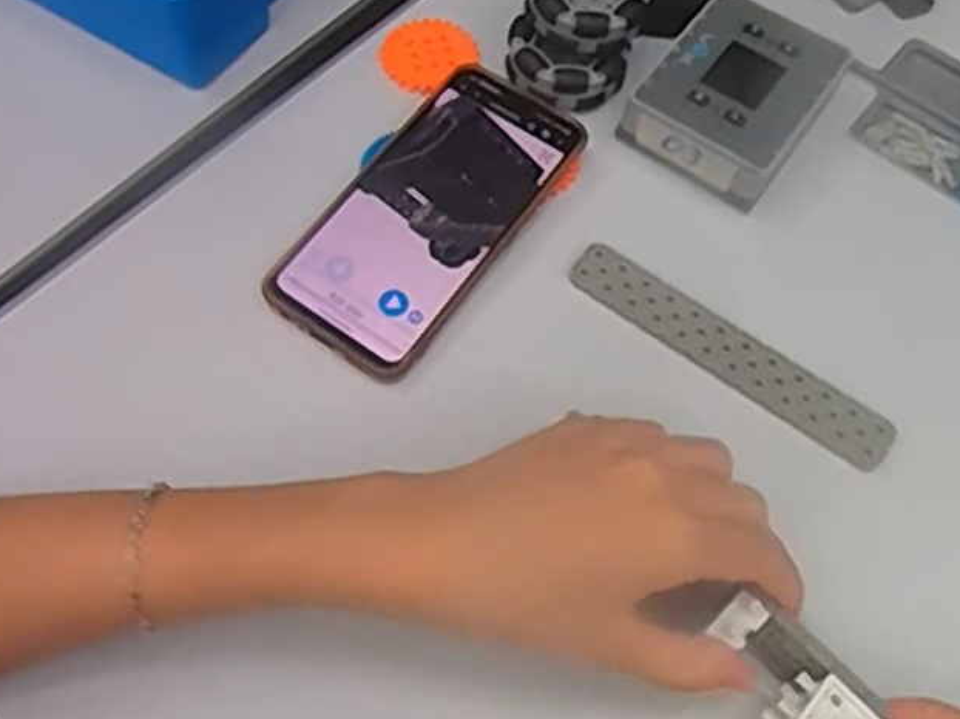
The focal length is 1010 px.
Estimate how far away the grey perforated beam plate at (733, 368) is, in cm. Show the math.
Edge pixels: (576, 259), (888, 455)
Real span across the line of sight ~ 16.0 cm
Span in pixels = sqrt((888 - 576)**2 + (455 - 259)**2) = 368 px
Depth = focal length * real span / span in pixels = 1010 * 16.0 / 368 = 43.9 cm
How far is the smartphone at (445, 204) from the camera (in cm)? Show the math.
Edge pixels: (524, 94), (322, 345)
Real span across the line of sight ~ 14.7 cm
Span in pixels = sqrt((524 - 322)**2 + (345 - 94)**2) = 322 px
Depth = focal length * real span / span in pixels = 1010 * 14.7 / 322 = 46.1 cm
